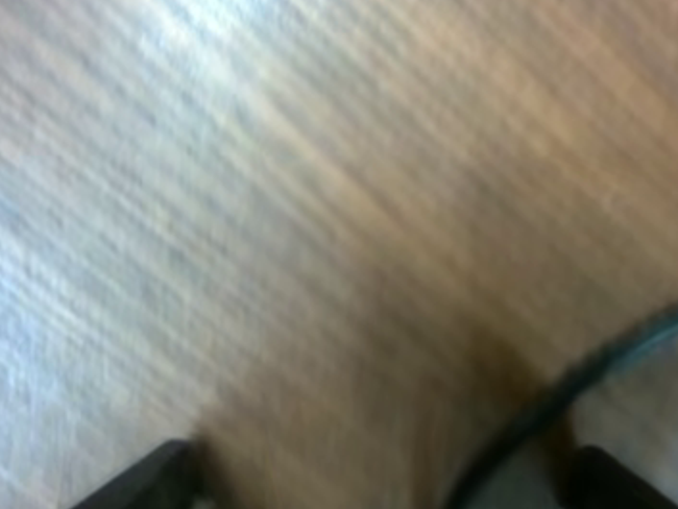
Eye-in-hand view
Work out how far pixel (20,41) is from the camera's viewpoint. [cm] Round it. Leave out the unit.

10

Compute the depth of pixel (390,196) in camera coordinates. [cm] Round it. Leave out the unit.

10

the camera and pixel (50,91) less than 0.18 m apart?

Yes.

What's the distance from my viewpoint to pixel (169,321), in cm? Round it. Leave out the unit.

10

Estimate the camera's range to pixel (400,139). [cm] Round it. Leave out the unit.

9

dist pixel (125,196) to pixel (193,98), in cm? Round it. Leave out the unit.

2

